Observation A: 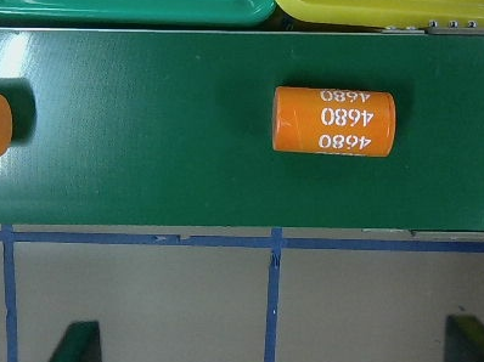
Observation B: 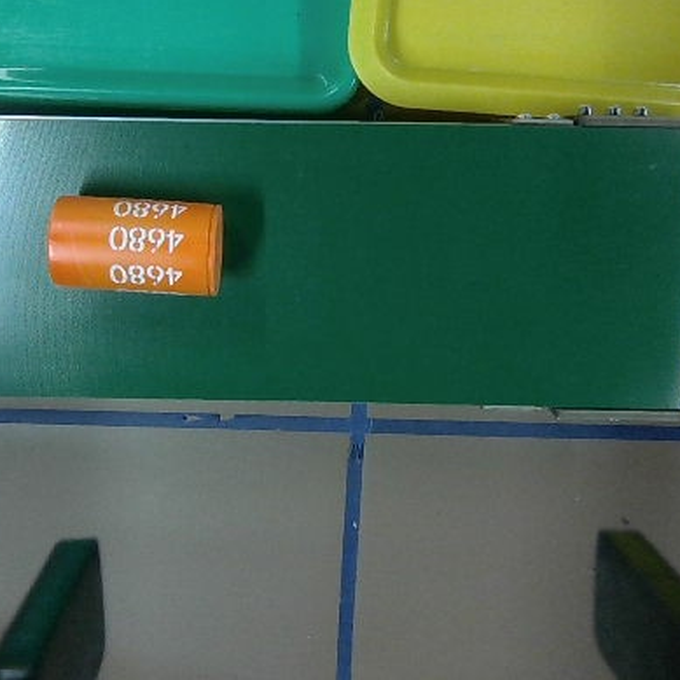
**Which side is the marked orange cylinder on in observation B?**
Left.

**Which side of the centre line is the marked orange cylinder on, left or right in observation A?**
Right.

